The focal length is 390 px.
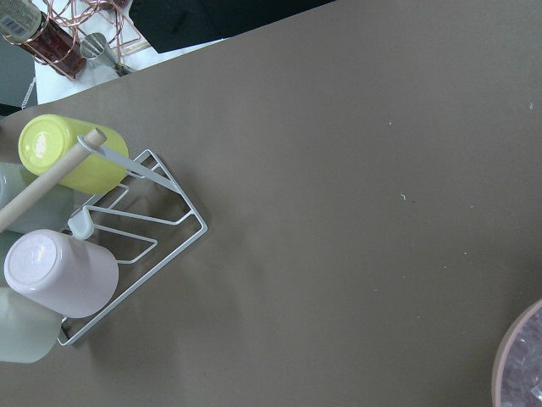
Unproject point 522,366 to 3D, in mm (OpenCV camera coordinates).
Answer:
(216, 138, 336)

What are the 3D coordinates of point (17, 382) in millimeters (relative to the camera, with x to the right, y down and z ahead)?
(-319, 222, 492)

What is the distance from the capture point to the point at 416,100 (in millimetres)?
449

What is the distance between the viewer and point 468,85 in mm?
439

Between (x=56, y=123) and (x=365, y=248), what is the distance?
32.9cm

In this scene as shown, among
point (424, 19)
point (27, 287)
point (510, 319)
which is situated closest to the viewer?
point (27, 287)

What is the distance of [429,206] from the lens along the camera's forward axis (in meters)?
0.425

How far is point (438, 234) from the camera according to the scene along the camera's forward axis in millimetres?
417

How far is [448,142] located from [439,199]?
6.4 centimetres

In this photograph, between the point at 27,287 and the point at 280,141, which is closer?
the point at 27,287

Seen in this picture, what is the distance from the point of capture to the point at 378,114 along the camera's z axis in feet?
1.496

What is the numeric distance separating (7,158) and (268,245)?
39.9 cm

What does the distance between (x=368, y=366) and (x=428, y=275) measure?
0.114 meters

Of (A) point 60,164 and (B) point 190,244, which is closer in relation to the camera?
(A) point 60,164

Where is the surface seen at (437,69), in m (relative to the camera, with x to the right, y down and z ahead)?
(0.190, -0.156, 0.451)

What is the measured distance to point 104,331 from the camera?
1.572 feet

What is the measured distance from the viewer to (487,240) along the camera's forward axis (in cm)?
40.6

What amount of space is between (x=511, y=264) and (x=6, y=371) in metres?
0.608

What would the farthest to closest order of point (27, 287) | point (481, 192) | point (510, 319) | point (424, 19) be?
point (424, 19), point (481, 192), point (510, 319), point (27, 287)

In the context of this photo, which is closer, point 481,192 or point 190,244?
point 481,192

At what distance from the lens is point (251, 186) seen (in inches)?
18.63

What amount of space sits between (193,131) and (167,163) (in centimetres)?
5.2

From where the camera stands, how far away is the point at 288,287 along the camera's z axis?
44.1 centimetres
